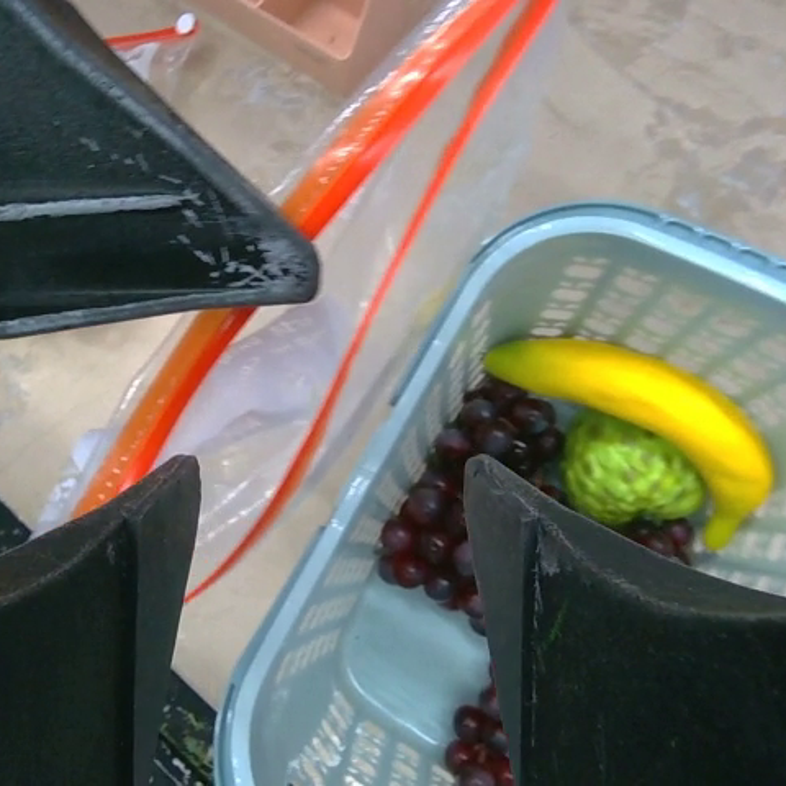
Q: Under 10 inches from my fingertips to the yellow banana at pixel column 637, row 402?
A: Yes.
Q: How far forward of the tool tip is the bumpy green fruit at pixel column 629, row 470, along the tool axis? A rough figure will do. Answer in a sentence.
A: Looking down the gripper's axis, the fingertips are behind the bumpy green fruit at pixel column 629, row 470 by 10 centimeters.
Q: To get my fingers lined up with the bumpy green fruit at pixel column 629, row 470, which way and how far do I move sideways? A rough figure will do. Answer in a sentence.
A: The sideways correction needed to align the end effector with the bumpy green fruit at pixel column 629, row 470 is 15 centimeters to the right.
